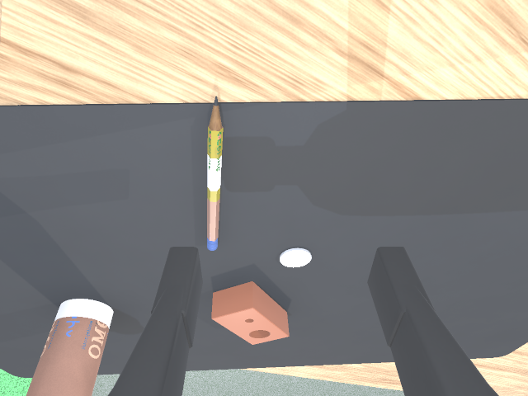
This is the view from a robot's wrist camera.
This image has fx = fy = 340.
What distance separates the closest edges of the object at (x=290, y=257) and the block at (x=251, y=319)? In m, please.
0.03 meters
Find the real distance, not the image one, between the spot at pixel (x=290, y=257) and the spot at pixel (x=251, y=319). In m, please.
0.07 meters
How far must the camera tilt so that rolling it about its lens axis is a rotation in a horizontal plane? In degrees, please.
48 degrees
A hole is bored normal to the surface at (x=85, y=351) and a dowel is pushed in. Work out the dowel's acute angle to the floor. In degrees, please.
0 degrees
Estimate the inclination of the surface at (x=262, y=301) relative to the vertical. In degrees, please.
0 degrees
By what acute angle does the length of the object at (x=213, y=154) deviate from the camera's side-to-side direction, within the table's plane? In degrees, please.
83 degrees
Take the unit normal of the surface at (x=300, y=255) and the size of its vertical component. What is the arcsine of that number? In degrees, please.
89 degrees
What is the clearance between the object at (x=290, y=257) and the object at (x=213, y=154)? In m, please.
0.05 meters
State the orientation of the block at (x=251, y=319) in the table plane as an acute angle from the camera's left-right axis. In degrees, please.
63 degrees
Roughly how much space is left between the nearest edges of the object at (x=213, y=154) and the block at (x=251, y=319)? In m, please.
0.06 meters
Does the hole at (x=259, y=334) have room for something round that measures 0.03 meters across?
No
